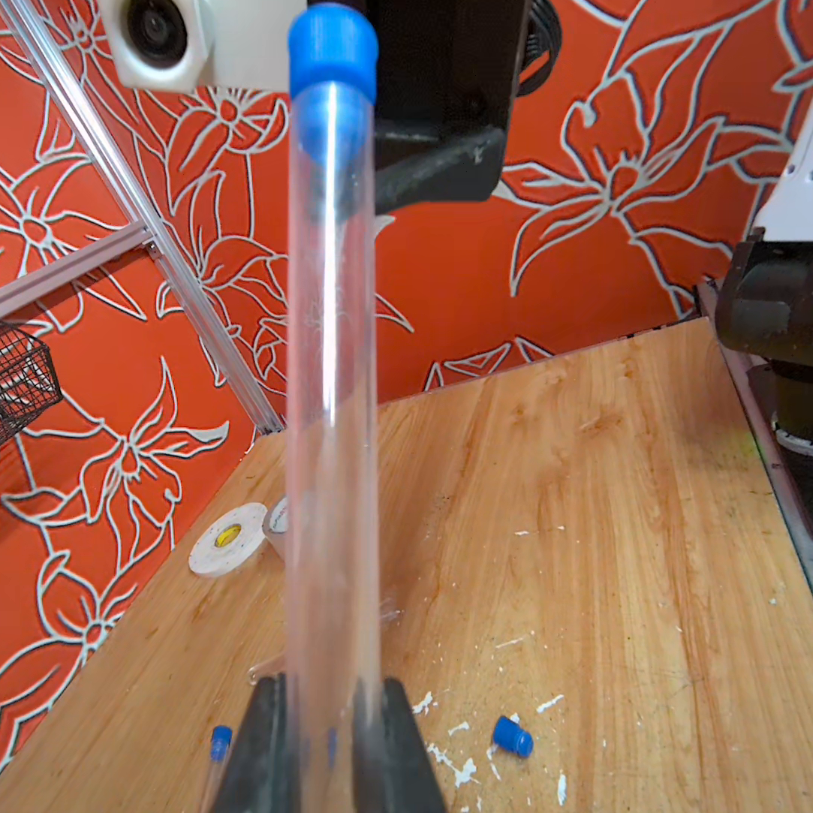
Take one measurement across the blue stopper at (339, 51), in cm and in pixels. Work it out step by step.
Physical size ≈ 1.5 cm
Opposite edges: (288, 49), (377, 54)
Size in the image = √((377 - 288)² + (54 - 49)²) = 89 px
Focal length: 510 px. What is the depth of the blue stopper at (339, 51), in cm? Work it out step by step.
Distance from the camera = focal length · physical size / size in the image = 510 · 1.5 / 89 = 8.6 cm
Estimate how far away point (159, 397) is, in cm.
84.0
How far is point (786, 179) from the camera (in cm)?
32.5
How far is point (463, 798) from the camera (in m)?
0.30
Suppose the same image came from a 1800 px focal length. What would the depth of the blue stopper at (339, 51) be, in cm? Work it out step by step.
Distance from the camera = focal length · physical size / size in the image = 1800 · 1.5 / 89 = 30.3 cm
